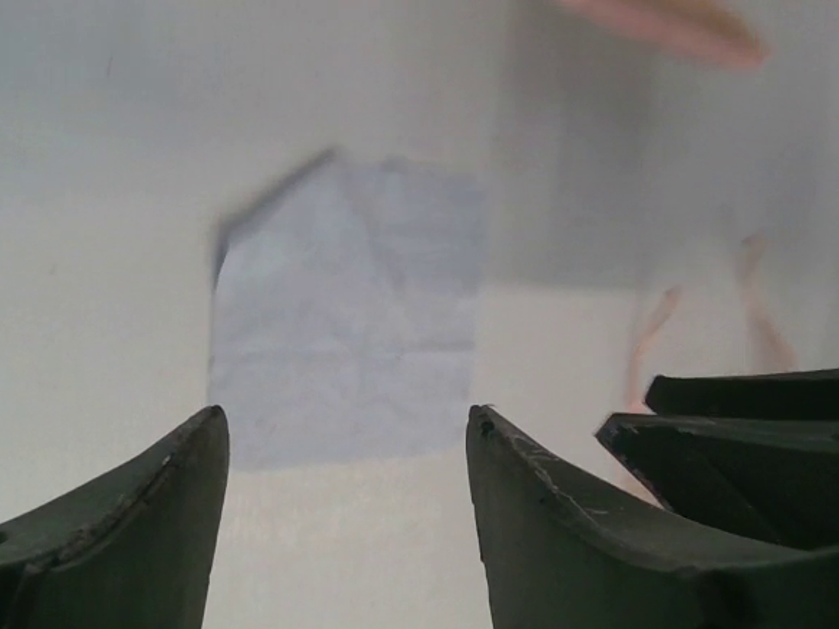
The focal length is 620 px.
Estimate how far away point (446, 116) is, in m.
0.291
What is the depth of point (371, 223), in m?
0.284
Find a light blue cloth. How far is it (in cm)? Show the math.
Position in the image: (347, 285)
Opposite edges: (334, 462), (357, 163)
Span in pixels = √((357 − 334)² + (462 − 163)²) = 300 px
Physical span ≈ 13.8 cm
Distance from the camera = focal length × physical span ÷ span in pixels = 620 × 13.8 ÷ 300 = 28.5 cm
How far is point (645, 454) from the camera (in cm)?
22.9
